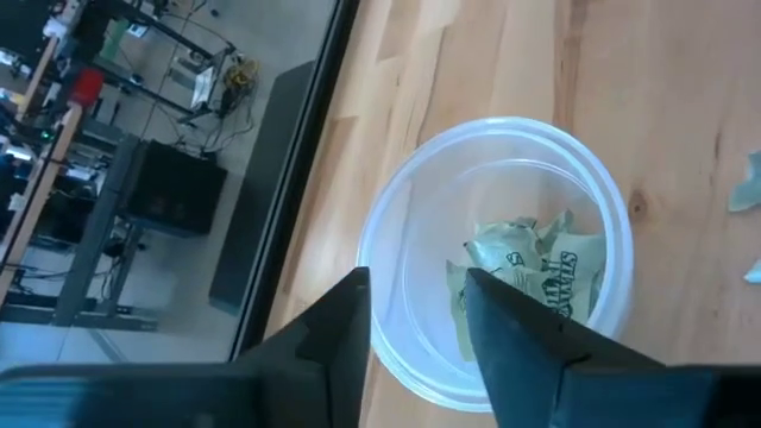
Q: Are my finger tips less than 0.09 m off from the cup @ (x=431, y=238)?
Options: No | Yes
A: Yes
